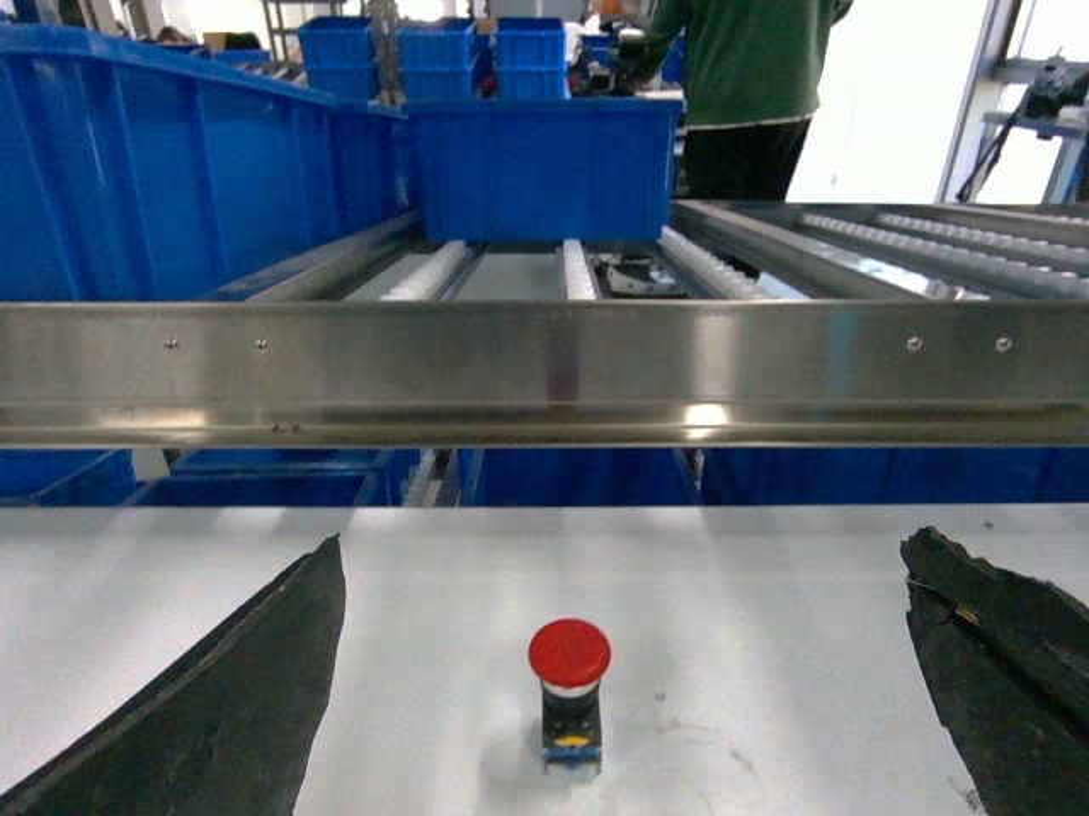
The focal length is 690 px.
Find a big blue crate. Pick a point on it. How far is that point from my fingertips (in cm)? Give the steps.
Where the fingertips would meet: pixel (617, 579), depth: about 10.0 cm
Big blue crate: pixel (596, 182), depth: about 88.7 cm
Forward = object depth - fingertip depth = 88.7 - 10.0 = 78.7 cm
Right of the fingertips: about 4.2 cm
Down from the fingertips: about -33.5 cm
Straight-line distance = sqrt(forward^2 + right^2 + down^2) = sqrt(78.7^2 + 4.2^2 + (-33.5)^2) = 85.6 cm
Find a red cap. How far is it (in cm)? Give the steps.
Pixel: (569, 650)
Opposite edges: (530, 653), (610, 653)
Size in pixels = 610 - 530 = 80 px
Physical size: about 3.7 cm
Depth = focal length * physical size / size in pixels = 690 * 3.7 / 80 = 31.9 cm
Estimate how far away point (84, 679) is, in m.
0.39
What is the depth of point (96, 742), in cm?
6.7
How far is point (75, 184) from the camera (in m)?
0.44
